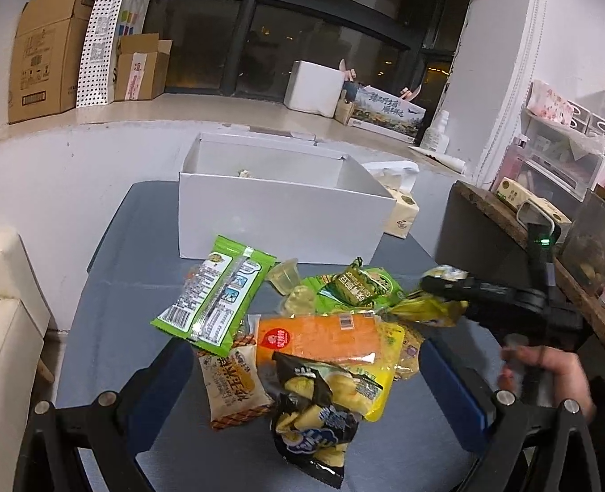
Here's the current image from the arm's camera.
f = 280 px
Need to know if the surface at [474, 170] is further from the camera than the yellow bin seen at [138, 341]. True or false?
Not in this picture
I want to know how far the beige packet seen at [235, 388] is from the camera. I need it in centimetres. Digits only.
20.0
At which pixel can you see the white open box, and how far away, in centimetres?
[281, 222], 34.3 cm
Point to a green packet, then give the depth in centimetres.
[214, 302], 25.5 cm
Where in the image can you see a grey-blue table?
[103, 321]
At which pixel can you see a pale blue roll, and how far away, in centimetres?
No pale blue roll in this image
